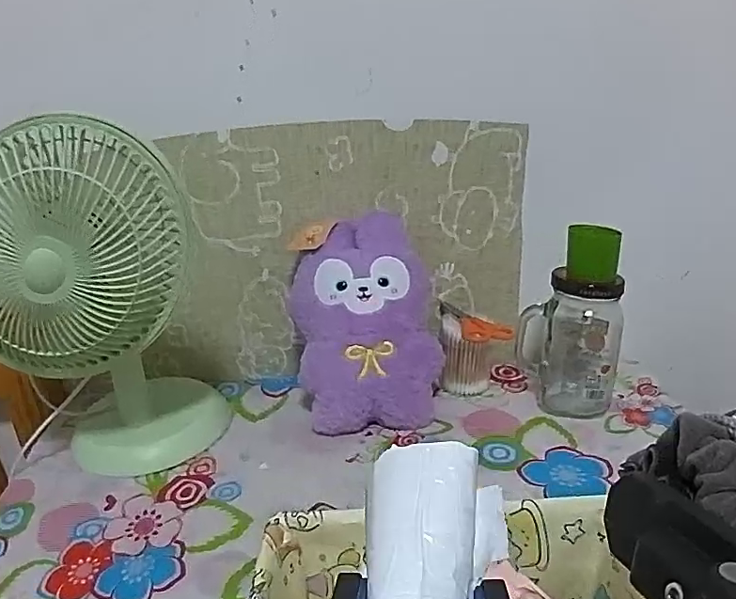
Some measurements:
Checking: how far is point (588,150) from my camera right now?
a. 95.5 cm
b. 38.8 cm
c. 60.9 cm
c. 60.9 cm
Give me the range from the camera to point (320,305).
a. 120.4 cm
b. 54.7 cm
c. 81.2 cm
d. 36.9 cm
b. 54.7 cm
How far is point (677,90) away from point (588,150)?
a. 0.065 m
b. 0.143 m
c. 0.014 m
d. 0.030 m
b. 0.143 m
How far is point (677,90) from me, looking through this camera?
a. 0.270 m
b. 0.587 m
b. 0.587 m
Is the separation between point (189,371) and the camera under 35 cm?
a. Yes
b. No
b. No
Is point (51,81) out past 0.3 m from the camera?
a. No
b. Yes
b. Yes
